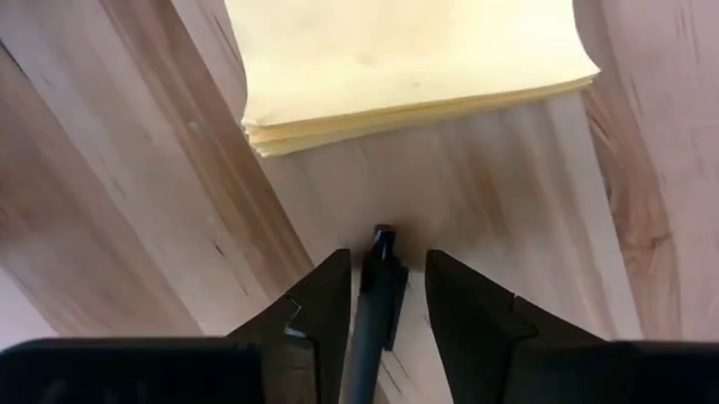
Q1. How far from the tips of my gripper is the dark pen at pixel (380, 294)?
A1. It measures 0.009 m.

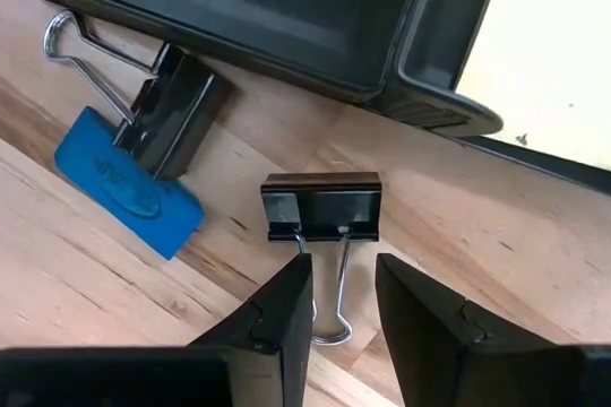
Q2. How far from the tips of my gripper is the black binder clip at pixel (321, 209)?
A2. It measures 0.020 m.

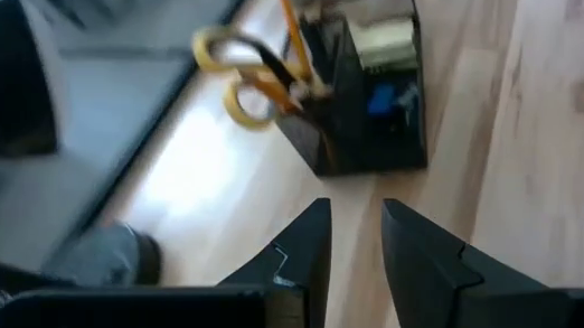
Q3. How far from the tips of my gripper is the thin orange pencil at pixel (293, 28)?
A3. It measures 0.233 m.

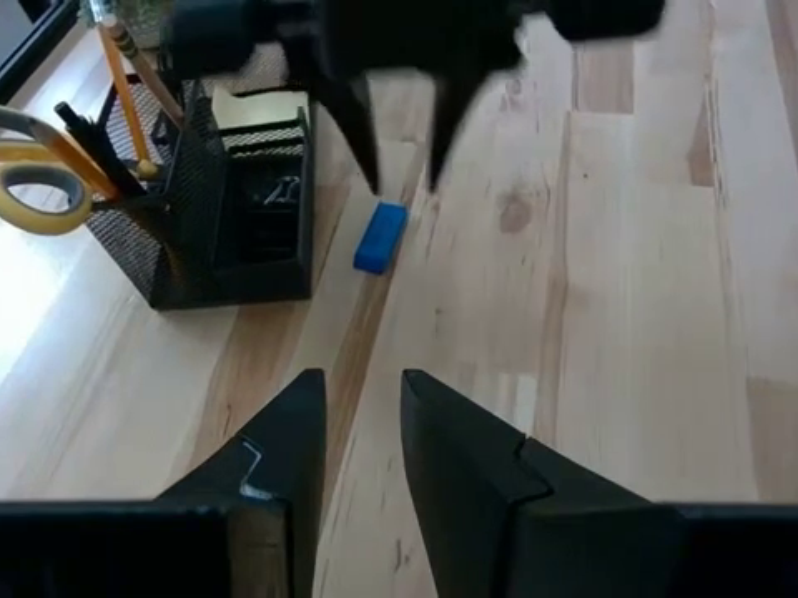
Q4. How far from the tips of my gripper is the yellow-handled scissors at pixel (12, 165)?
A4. It measures 0.193 m.

